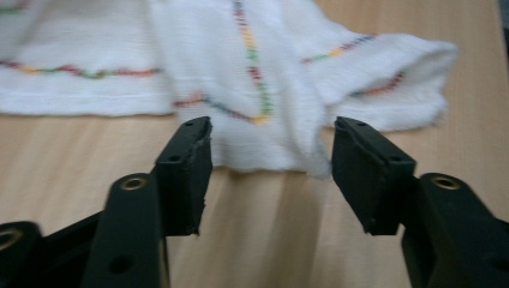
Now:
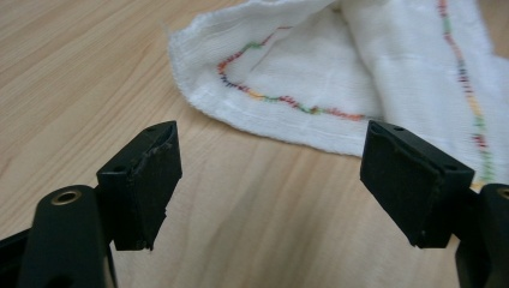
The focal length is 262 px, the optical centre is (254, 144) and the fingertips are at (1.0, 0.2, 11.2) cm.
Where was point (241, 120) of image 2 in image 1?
[9, 102]
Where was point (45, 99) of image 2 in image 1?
out of view
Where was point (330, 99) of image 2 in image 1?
[120, 58]
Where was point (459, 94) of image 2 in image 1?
[232, 28]
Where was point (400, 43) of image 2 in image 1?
out of view
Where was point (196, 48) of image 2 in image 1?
out of view
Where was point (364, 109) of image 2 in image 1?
[157, 63]
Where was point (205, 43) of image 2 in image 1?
out of view
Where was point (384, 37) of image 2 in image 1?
out of view
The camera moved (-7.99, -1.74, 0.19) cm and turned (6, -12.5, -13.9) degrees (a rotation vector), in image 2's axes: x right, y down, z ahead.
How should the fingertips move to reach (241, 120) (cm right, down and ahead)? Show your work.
Match in image 1: (9, 102)
Lens distortion: small
Corrected for the turn = (9, 102) rotated by (-6, 12.5, 13.9) degrees = (113, 92)
Disparity in x = 113 - 241 = -128 px
Pixels from centre = 113 - 254 = -141 px
Depth = (focal length * move right - pixels from centre * move ahead) / disparity = (262 * (-7.99) - (-141) * 0.19) / (-128) = (-2093.38 - (-26.79)) / (-128) = -2066.59 / (-128) = 16.1 cm
Right of the camera = (x - centre x) * depth / focal length = (241 - 254) * 16.1 / 262 = -0.8 cm
Down from the camera = (y - centre y) * depth / focal length = (120 - 144) * 16.1 / 262 = -1.5 cm
Offset = (right, down, depth) - fingertips = (-0.8, -1.5, 16.1) - (1.0, 0.2, 11.2) = (-1.8, -1.7, 4.9) cm
Between the fingers? no
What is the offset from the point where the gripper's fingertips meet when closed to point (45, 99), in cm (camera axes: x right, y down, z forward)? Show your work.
Match in image 1: out of view, so can't triangulate
Estimated depth ~ 17.0 cm
Right of the camera ~ -13.8 cm
Down from the camera ~ -3.0 cm
Offset = (right, down, depth) - fingertips = (-13.8, -3.0, 17.0) - (1.0, 0.2, 11.2) = (-14.8, -3.2, 5.8) cm
Between the fingers? no
